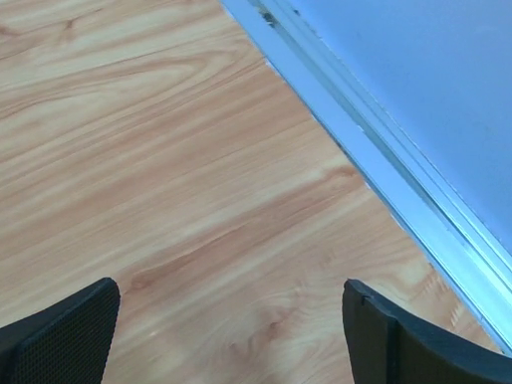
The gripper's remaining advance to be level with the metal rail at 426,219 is 4.1 in.
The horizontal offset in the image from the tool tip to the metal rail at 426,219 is 4.7 in to the right.
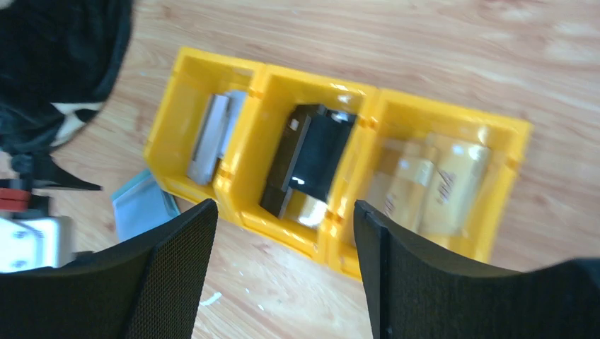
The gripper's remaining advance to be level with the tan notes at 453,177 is 4.1 in.
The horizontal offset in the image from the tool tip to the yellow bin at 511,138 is 6.7 in to the right.
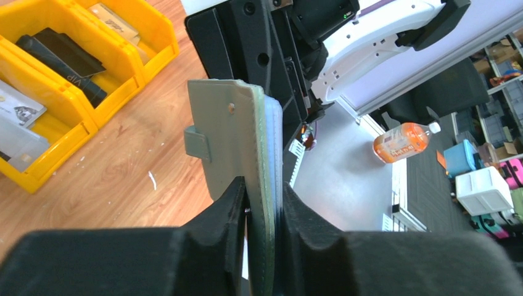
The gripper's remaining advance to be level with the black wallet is 11.0 in.
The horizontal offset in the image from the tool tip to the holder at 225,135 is 0.8 in to the left.
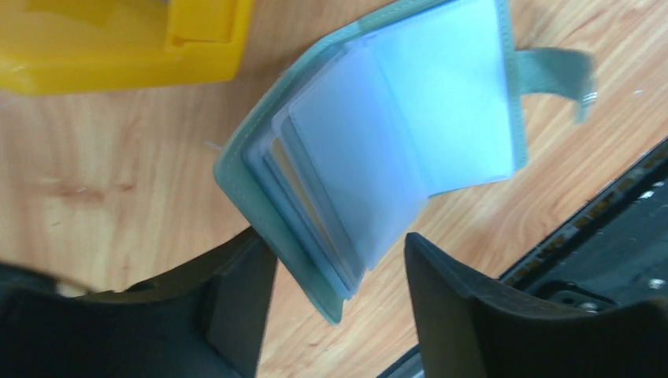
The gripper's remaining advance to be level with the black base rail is 1.8 in.
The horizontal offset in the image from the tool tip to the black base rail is 7.4 in to the right.
